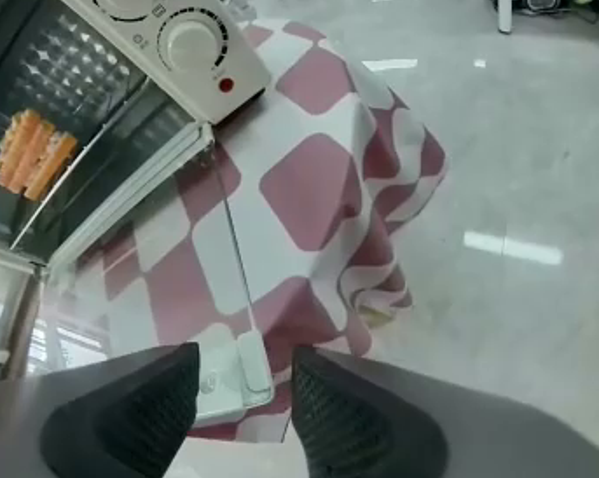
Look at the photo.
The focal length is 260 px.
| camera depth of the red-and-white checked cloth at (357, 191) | 18.1 cm. |
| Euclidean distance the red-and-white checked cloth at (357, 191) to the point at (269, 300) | 9.4 cm. |
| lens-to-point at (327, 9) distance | 149.6 cm. |
